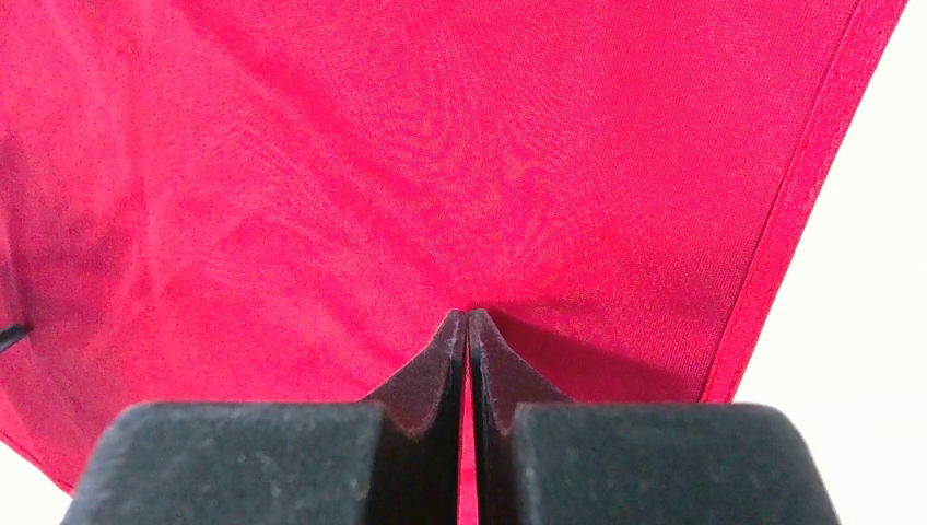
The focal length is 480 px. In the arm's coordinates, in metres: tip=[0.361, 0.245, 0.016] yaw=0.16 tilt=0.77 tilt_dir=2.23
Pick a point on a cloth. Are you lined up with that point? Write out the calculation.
Cloth: at (304, 172)
Where the gripper would land if lowered vertically: (472, 315)
Offset right in the image ≈ -0.063 m
Offset up in the image ≈ 0.044 m
Image right, in the arm's axes = (cos(yaw), sin(yaw)) = (cos(0.16), sin(0.16)) = (0.987, 0.159)
Image up, in the arm's axes = (-sin(yaw), cos(yaw)) = (-0.159, 0.987)
Move = offset right * image right + offset up * image up = -0.063 * (0.987, 0.159) + 0.044 * (-0.159, 0.987) = (-0.069, 0.033) m
Target = tip + move = (0.361, 0.245) + (-0.069, 0.033) = (0.292, 0.278) m
Distance to move = sqrt((-0.069)^2 + 0.033^2) = 0.076 m
Lined up (within 0.02 m)? 0.076 >= 0.02, so no
